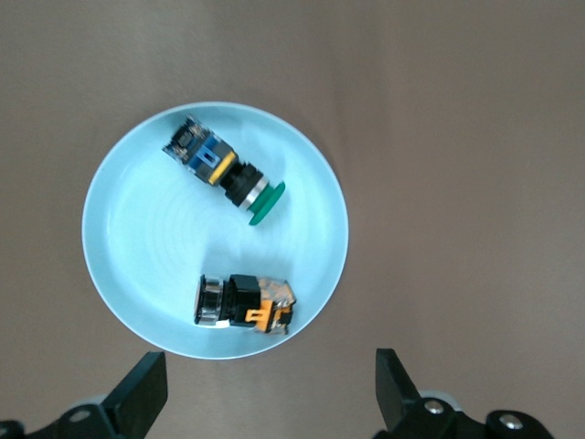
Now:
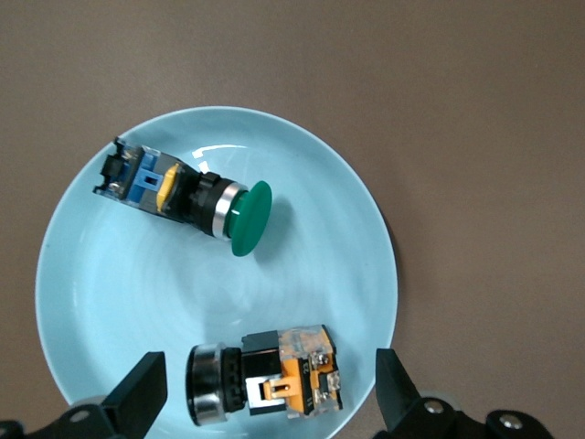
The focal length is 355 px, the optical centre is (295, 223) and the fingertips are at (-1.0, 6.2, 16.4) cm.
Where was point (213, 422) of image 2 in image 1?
[206, 324]
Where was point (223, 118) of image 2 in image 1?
[265, 121]
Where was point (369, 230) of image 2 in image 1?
[336, 232]
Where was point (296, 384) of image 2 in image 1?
[266, 315]
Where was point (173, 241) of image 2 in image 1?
[197, 194]
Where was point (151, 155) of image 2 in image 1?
[213, 138]
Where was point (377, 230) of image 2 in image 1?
[341, 233]
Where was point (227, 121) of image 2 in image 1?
[267, 123]
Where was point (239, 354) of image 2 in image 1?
[235, 288]
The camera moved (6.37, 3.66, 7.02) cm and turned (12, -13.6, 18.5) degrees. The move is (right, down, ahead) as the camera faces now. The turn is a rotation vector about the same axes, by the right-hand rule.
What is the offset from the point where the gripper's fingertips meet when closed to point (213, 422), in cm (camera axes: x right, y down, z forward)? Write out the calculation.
Match in image 1: (206, 324)
Lens distortion: small
Without the rotation = (206, 324) rotated by (-12, 13.6, -18.5) degrees = (338, 418)
Shift in x = 338 - 213 = 125 px
Pixels from centre = 338 - 295 = 43 px
Depth = (focal length * move right - pixels from centre * move ahead) / shift = (355 * 6.37 - 43 * 7.02) / 125 = (2261.35 - 301.86) / 125 = 1959.49 / 125 = 15.7 cm
Right of the camera = (x - centre x) * depth / focal length = (213 - 295) * 15.7 / 355 = -3.6 cm
Down from the camera = (y - centre y) * depth / focal length = (422 - 223) * 15.7 / 355 = 8.8 cm
Offset = (right, down, depth) - fingertips = (-3.6, 8.8, 15.7) - (-1.0, 6.2, 16.4) = (-2.6, 2.6, -0.7) cm
If I closed now, would that point be between the fingertips? no
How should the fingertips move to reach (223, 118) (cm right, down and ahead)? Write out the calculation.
Match in image 1: (265, 121)
Lens distortion: small
Without the rotation = (265, 121) rotated by (-12, 13.6, -18.5) degrees = (330, 198)
Shift in x = 330 - 223 = 107 px
Pixels from centre = 330 - 295 = 35 px
Depth = (focal length * move right - pixels from centre * move ahead) / shift = (355 * 6.37 - 35 * 7.02) / 107 = (2261.35 - 245.7) / 107 = 2015.65 / 107 = 18.8 cm
Right of the camera = (x - centre x) * depth / focal length = (223 - 295) * 18.8 / 355 = -3.8 cm
Down from the camera = (y - centre y) * depth / focal length = (118 - 223) * 18.8 / 355 = -5.6 cm
Offset = (right, down, depth) - fingertips = (-3.8, -5.6, 18.8) - (-1.0, 6.2, 16.4) = (-2.8, -11.8, 2.4) cm
If I closed now, would that point be between the fingertips? no
